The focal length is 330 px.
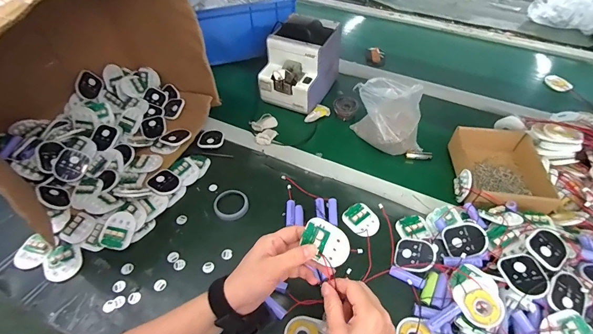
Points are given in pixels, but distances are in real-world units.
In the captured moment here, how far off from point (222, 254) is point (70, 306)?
21.7cm

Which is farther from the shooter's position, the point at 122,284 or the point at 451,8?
the point at 451,8

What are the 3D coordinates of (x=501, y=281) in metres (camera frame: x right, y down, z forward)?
(0.276, 0.154, 0.441)

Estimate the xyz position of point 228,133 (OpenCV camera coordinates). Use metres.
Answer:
(-0.140, -0.069, 0.675)

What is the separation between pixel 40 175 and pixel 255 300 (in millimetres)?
470

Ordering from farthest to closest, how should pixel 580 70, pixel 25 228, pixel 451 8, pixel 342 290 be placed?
1. pixel 451 8
2. pixel 580 70
3. pixel 25 228
4. pixel 342 290

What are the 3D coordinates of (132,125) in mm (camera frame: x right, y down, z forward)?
(-336, -86, 673)

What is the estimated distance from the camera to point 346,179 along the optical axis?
600mm

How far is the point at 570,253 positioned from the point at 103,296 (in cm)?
65.3

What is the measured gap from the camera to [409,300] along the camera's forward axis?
1.486ft

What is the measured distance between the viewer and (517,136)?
0.625m

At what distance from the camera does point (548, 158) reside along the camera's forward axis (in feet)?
1.869

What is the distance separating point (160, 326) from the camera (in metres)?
0.379

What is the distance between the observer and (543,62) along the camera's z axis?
860mm

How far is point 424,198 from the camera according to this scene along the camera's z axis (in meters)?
0.567

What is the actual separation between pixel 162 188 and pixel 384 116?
41.0 cm

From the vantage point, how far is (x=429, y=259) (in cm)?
47.2

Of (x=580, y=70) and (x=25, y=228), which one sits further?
(x=580, y=70)

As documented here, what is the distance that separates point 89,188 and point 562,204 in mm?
808

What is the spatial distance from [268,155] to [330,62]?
0.262m

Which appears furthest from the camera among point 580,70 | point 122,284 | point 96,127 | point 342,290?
point 580,70

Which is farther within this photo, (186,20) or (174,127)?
(174,127)

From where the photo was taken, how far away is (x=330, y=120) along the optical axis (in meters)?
0.712
